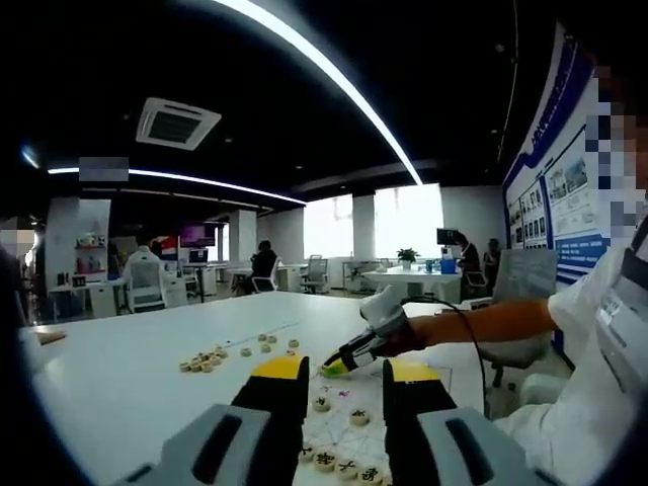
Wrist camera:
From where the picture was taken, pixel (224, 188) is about 474.2 centimetres away.
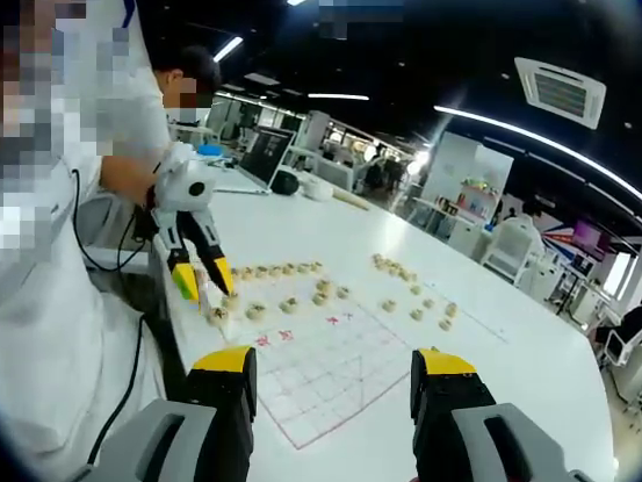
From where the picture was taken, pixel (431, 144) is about 459.5 centimetres away.
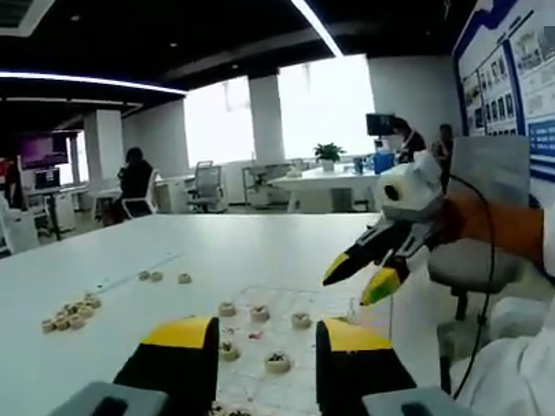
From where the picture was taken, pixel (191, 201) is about 446.1 centimetres away.
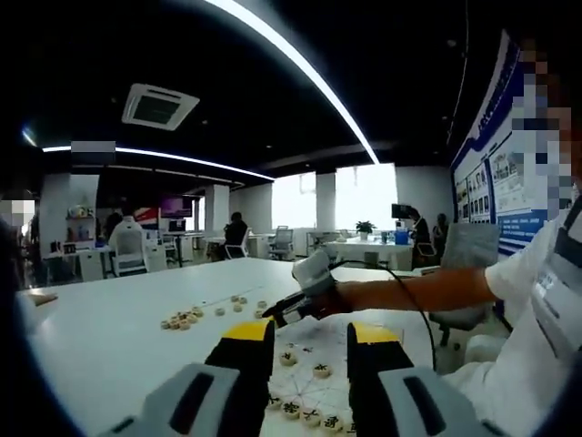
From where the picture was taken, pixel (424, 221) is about 317.9 centimetres away.
